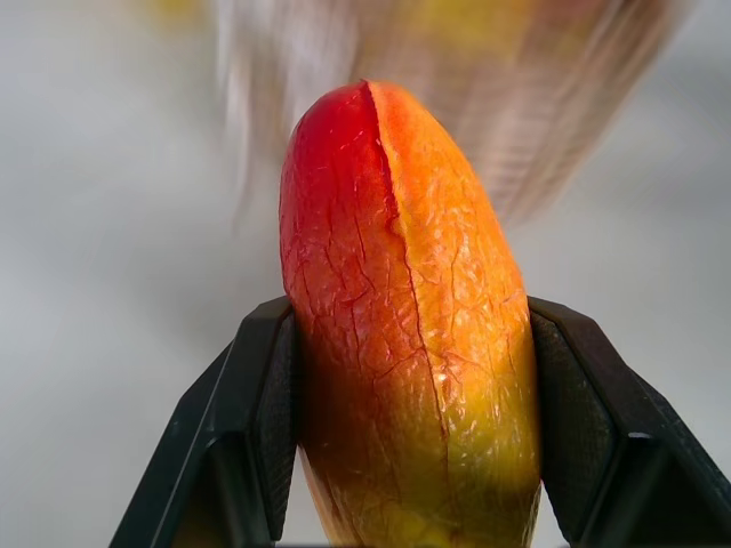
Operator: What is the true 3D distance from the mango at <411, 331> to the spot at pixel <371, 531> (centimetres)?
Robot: 3.2
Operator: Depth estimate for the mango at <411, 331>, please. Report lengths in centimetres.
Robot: 6.7
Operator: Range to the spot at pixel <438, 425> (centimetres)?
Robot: 6.4
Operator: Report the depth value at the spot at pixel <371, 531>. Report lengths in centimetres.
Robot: 6.9
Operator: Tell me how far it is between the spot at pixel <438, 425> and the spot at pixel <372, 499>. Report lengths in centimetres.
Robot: 1.7
